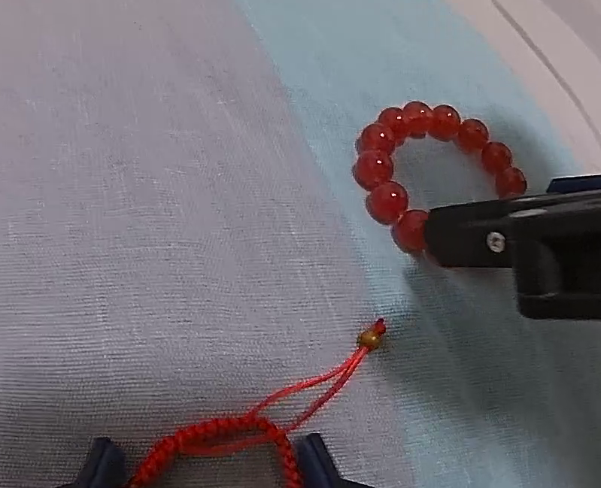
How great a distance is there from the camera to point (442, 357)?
0.14 metres

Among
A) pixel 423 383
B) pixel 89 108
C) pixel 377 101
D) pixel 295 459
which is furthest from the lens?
pixel 377 101

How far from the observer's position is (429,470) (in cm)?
12.1

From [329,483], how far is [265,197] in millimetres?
90

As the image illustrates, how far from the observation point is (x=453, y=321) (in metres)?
0.14

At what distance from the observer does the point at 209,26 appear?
192 millimetres

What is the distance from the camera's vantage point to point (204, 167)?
15.0cm

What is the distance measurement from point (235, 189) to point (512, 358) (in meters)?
0.11

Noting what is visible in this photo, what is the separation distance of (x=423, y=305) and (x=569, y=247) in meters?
0.07

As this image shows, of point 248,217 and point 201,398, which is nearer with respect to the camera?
point 201,398

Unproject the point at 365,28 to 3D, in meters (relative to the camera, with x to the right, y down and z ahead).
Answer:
(0.037, -0.110, 0.216)

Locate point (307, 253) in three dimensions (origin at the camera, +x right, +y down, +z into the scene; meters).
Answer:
(0.002, 0.003, 0.143)

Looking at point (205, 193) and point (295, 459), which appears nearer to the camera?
point (295, 459)

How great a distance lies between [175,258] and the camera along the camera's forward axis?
13.1 cm

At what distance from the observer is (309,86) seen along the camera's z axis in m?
0.18

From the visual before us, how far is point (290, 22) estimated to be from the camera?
0.20m

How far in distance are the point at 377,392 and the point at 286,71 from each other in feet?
0.42

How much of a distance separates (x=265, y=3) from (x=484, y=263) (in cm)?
16.3

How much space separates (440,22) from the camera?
241 millimetres

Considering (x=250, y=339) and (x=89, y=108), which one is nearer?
(x=250, y=339)

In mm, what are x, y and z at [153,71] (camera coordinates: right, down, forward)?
(-54, -71, 169)

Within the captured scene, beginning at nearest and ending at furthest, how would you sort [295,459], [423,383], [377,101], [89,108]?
[295,459]
[423,383]
[89,108]
[377,101]
